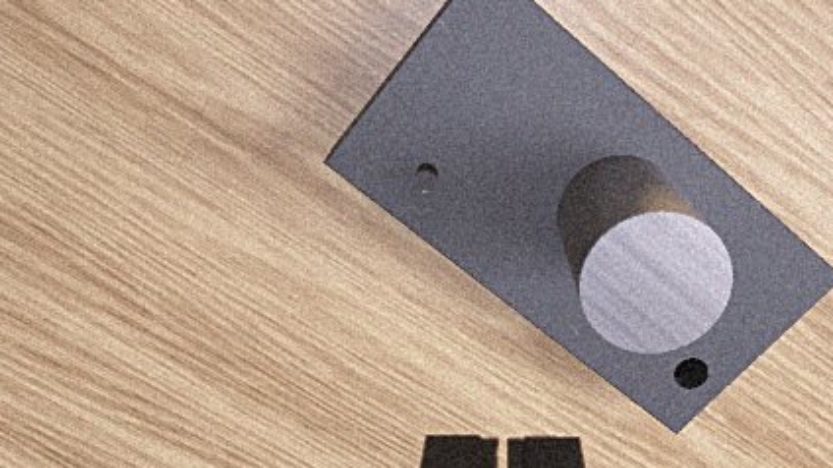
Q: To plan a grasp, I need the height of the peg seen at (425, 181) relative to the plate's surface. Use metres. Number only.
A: 0.007
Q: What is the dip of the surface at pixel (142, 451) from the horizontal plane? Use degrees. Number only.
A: 0
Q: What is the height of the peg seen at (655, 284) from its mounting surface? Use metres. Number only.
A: 0.041
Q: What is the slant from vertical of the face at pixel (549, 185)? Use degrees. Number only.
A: 90
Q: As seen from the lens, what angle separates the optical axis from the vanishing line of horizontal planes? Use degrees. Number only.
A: 71
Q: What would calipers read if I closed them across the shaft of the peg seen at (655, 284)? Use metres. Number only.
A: 0.028
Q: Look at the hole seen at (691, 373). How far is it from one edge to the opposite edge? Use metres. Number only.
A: 0.008
